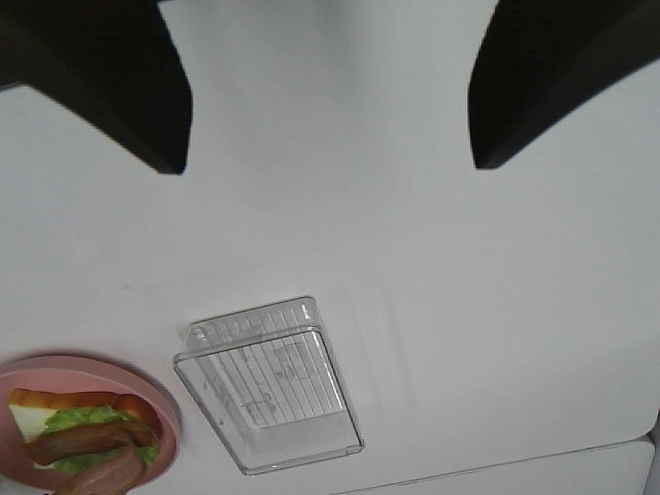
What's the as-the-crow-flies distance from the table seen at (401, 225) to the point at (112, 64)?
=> 0.351 m.
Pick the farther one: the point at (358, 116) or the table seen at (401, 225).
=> The table seen at (401, 225).
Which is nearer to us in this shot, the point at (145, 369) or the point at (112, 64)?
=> The point at (112, 64).
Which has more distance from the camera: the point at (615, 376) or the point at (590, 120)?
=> The point at (615, 376).
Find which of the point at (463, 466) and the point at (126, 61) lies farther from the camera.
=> The point at (463, 466).
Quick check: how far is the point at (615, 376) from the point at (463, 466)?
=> 0.216 m.
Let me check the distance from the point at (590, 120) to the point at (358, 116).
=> 0.171 m.
